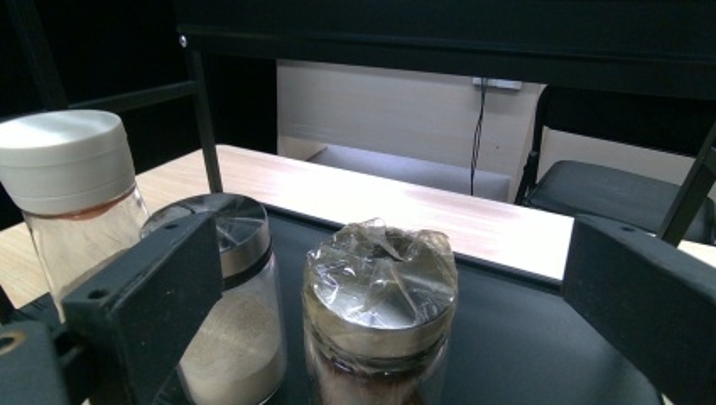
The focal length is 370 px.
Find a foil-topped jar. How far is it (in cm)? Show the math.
Pixel: (379, 274)
Opposite edges: (304, 311), (452, 314)
Size in the image = √((452 - 304)² + (314 - 311)²) = 148 px
Real size ≈ 5.9 cm
Depth = focal length × real size / size in the image = 370 × 5.9 / 148 = 14.8 cm
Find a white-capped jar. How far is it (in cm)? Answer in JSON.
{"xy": [66, 156], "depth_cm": 21.2}
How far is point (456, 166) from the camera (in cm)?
173.1
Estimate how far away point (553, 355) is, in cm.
27.8
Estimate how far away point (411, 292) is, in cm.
14.5
